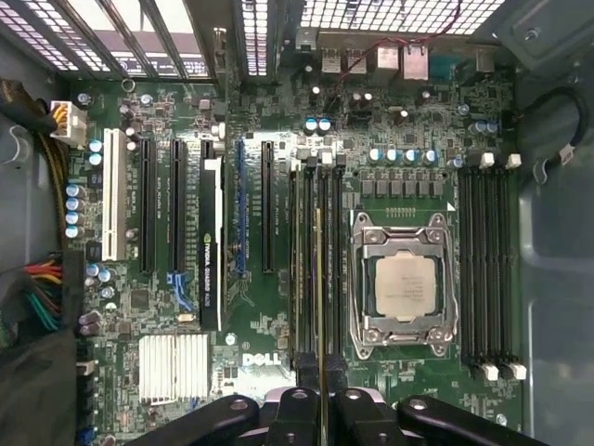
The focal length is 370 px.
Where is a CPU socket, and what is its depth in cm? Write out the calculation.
Pixel: (403, 304)
Edges: (403, 227), (403, 345)
Span in pixels = 345 − 227 = 118 px
Real span ≈ 8.3 cm
Depth = focal length × real span ÷ span in pixels = 370 × 8.3 ÷ 118 = 26.0 cm
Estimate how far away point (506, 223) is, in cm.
26.8
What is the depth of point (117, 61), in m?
0.229
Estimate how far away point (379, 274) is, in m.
0.255
